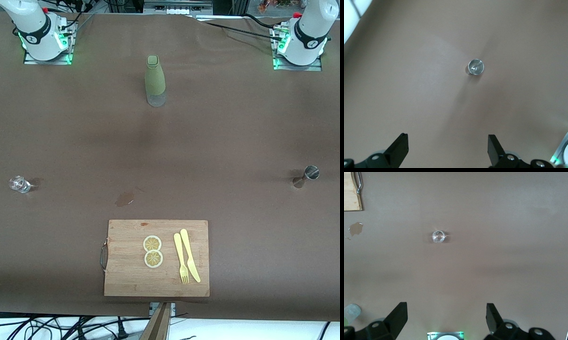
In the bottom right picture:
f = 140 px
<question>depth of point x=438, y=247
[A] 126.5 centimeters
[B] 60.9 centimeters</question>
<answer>[B]</answer>
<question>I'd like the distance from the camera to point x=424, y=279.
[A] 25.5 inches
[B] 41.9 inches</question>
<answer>[A]</answer>
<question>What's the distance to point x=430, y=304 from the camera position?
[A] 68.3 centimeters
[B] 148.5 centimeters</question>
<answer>[A]</answer>
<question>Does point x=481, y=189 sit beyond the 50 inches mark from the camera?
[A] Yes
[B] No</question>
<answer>[B]</answer>
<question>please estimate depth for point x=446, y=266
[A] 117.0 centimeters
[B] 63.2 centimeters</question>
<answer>[B]</answer>
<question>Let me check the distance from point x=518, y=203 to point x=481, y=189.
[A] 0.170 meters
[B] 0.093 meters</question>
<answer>[A]</answer>
